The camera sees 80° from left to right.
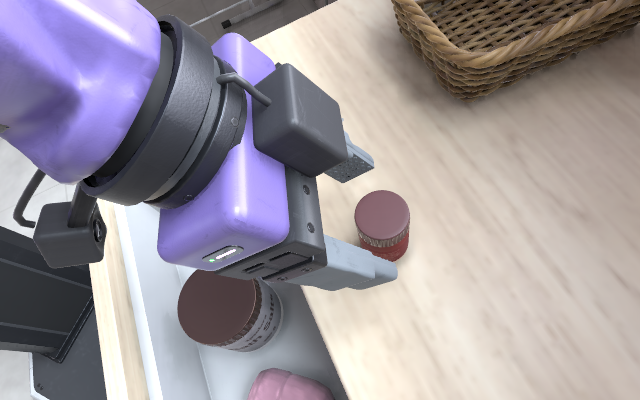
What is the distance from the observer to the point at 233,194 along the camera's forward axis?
0.128 meters

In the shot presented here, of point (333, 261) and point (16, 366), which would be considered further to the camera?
point (16, 366)

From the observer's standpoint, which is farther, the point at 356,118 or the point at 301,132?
the point at 356,118

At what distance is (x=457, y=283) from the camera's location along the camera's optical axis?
10.97 inches

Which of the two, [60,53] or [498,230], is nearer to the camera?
[60,53]

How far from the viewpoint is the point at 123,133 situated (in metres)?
0.110

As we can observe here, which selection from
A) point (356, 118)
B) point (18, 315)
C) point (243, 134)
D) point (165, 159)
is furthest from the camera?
point (18, 315)

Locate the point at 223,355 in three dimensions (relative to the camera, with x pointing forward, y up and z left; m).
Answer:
(0.438, -0.179, 0.111)

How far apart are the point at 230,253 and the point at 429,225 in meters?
0.199

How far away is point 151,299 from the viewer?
398 mm

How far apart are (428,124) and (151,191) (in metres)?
0.275

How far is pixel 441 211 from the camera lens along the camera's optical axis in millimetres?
305

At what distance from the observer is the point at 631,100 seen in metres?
0.316

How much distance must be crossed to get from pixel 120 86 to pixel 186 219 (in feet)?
0.169

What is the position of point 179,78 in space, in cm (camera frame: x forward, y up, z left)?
(11.3, 3.6, 4.2)

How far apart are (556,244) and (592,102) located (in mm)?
137

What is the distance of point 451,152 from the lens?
0.326 m

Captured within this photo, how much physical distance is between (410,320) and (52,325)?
93.2 centimetres

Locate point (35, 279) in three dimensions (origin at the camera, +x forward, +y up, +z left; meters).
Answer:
(0.810, -0.170, 0.608)

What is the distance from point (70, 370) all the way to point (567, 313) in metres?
1.050

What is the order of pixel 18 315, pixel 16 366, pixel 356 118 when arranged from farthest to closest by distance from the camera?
1. pixel 16 366
2. pixel 18 315
3. pixel 356 118

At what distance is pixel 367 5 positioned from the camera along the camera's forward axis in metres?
0.426

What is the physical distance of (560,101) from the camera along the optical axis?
0.328 metres
